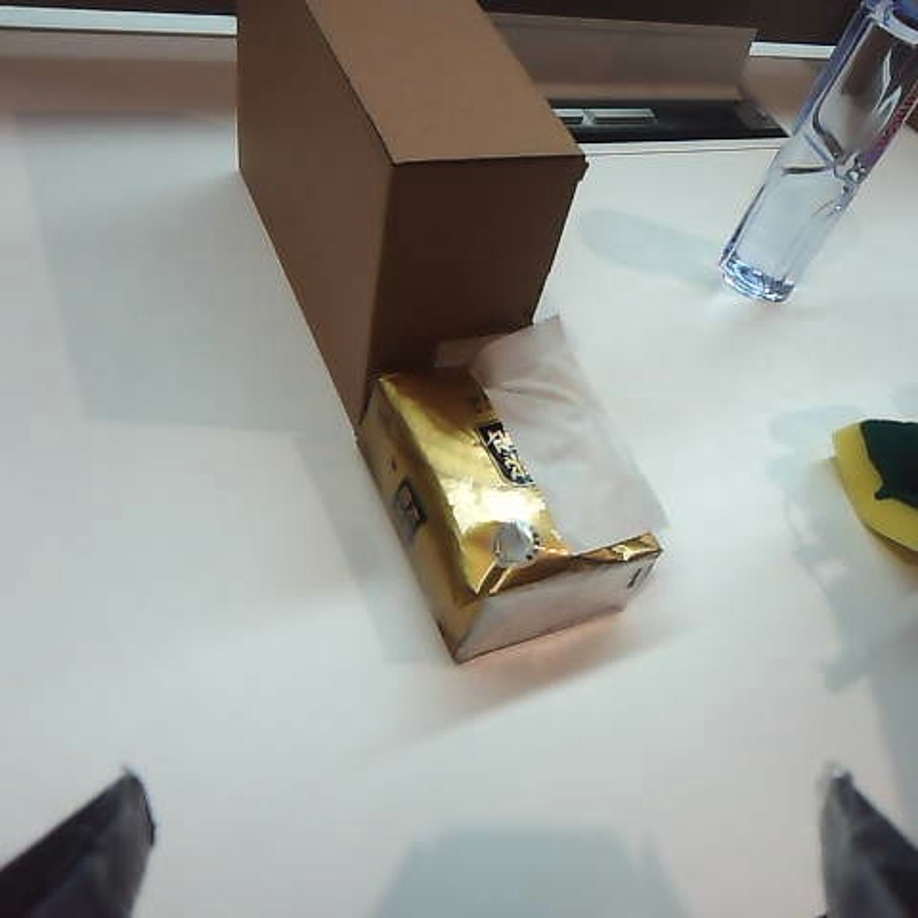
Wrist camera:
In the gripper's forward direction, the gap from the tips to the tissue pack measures 23.9 cm.
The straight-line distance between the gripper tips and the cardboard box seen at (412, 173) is 30.1 cm.
